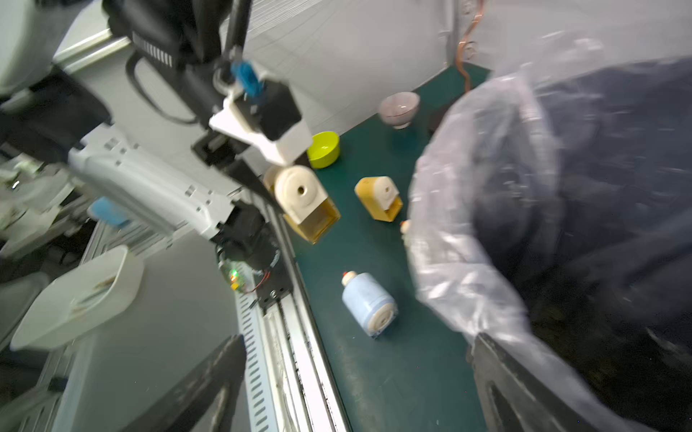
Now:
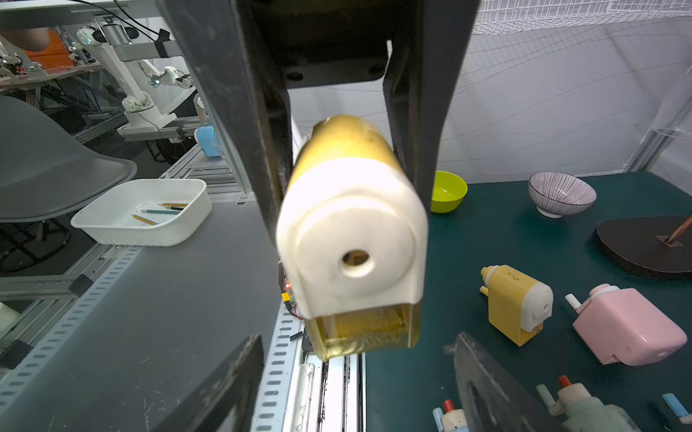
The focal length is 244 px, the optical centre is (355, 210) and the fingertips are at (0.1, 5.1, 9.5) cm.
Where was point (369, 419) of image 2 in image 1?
[317, 316]
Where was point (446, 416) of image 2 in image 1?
[344, 278]
